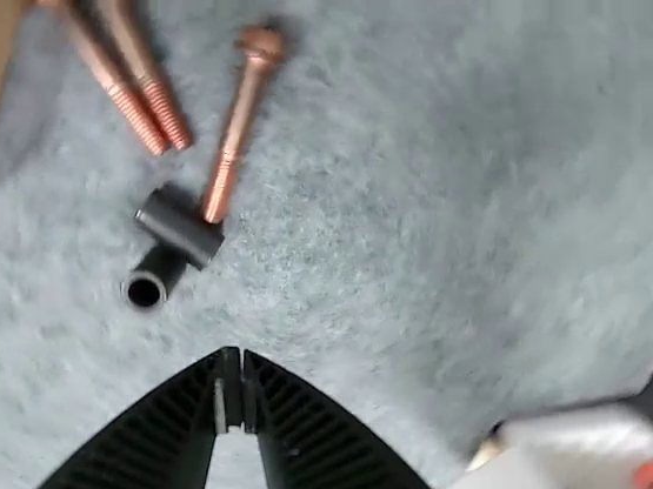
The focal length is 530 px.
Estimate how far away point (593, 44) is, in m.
0.186
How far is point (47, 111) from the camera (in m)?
0.209
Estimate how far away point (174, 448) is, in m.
0.099
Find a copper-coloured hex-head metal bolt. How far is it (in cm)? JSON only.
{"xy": [261, 46], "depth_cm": 18.7}
